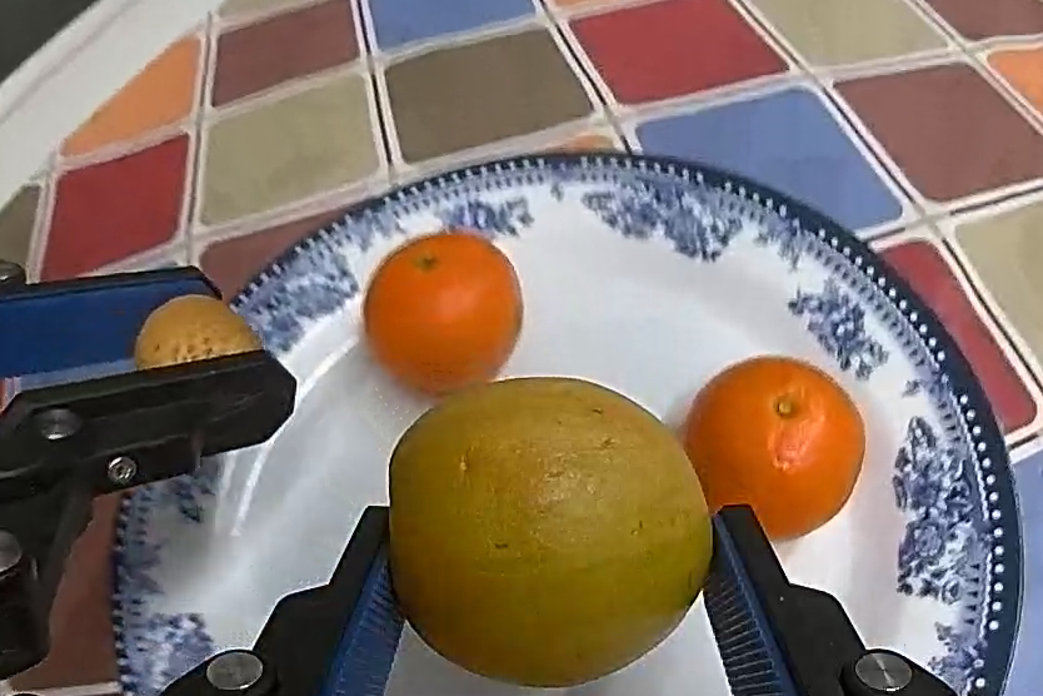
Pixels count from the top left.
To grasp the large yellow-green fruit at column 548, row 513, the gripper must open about 0.046 m.
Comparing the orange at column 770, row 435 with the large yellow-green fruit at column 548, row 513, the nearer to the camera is the large yellow-green fruit.
